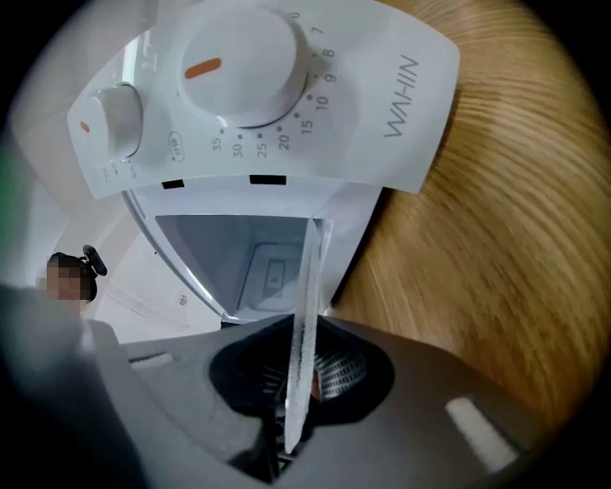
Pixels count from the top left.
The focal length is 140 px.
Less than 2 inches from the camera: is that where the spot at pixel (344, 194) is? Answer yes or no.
no
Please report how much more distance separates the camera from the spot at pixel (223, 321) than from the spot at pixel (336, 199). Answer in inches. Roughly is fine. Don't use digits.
eight inches
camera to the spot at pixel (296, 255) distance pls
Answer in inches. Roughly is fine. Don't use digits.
seventeen inches
